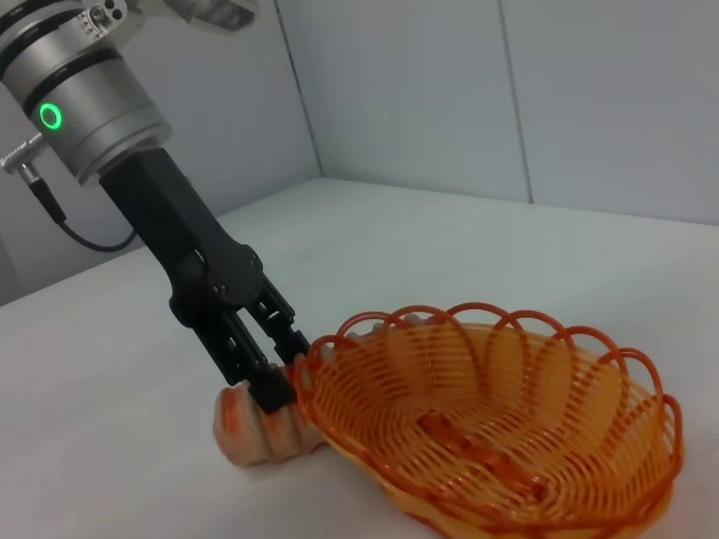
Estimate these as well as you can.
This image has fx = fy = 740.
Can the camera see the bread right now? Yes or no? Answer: Yes
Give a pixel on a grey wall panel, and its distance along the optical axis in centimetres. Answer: x=522, y=84, 65.0 cm
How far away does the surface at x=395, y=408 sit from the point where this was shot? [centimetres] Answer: 39.9 cm
